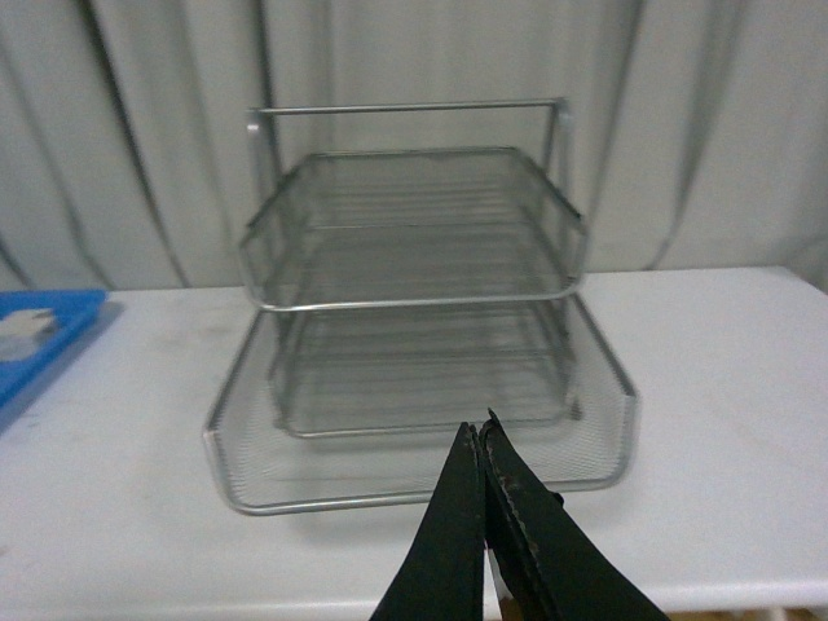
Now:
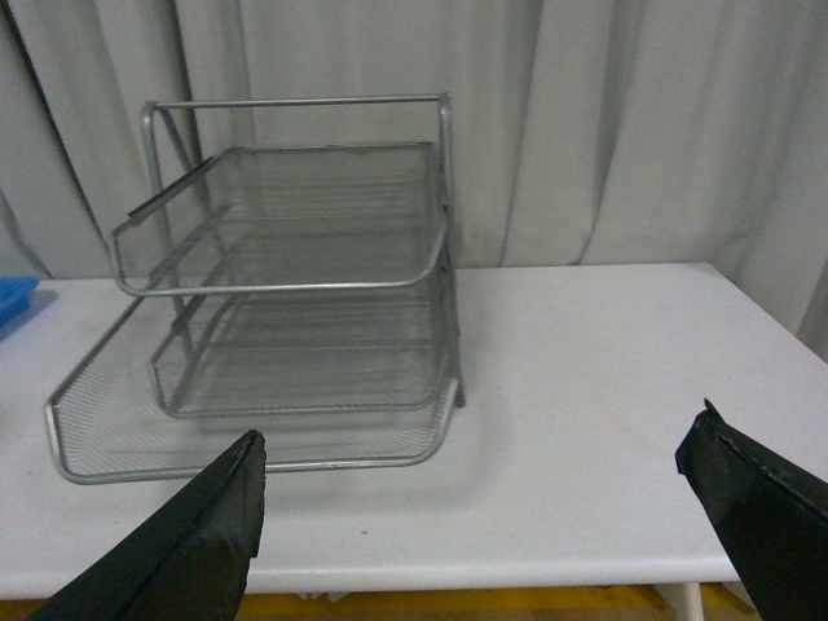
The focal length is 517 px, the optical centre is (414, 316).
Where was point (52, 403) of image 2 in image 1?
moved
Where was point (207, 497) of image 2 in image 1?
on the gripper
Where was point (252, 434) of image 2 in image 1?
on the gripper
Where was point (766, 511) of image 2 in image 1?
on the gripper
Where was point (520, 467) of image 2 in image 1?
hidden
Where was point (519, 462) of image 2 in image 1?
hidden
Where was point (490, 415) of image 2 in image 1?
hidden
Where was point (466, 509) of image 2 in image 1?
hidden
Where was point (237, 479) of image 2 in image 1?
on the gripper
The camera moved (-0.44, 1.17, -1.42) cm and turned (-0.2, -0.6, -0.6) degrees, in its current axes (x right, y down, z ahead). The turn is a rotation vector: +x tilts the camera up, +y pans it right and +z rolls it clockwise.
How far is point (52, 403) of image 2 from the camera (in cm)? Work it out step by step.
In image 1: it moved, so can't triangulate
Depth ≈ 34.2 cm
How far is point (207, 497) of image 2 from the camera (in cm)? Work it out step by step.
In image 1: it moves with the camera, so can't triangulate
Depth ≈ 7.8 cm
